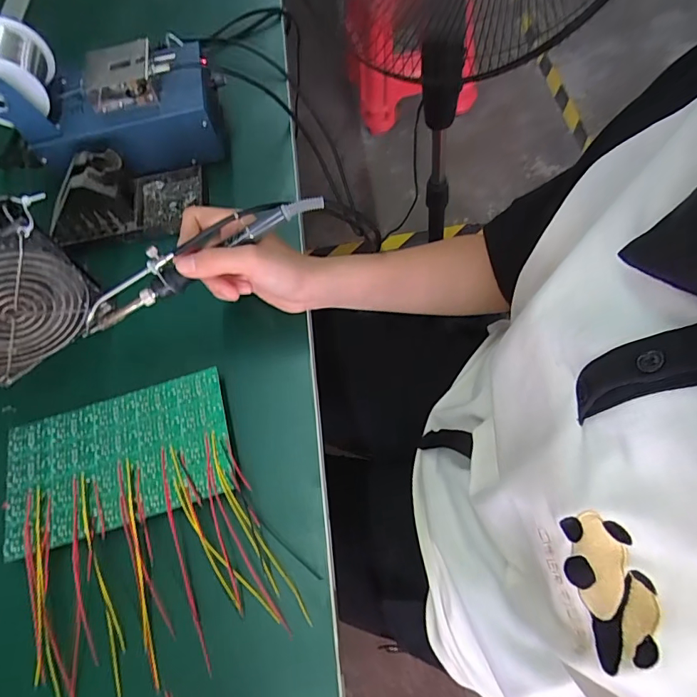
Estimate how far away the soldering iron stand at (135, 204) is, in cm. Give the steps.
Edges: (54, 202), (203, 191)
Real size across the line of sight ≈ 14.7 cm
Apparent size = √((203 − 54)² + (202 − 191)²) = 149 px
Focal length ≈ 460 px
Distance from the camera = focal length × real size / apparent size = 460 × 14.7 / 149 = 45.4 cm
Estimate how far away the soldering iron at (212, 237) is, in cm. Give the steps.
Edges: (87, 318), (323, 198)
Real size across the line of sight ≈ 20.4 cm
Apparent size = √((323 − 87)² + (318 − 198)²) = 265 px
Distance from the camera = focal length × real size / apparent size = 460 × 20.4 / 265 = 35.4 cm
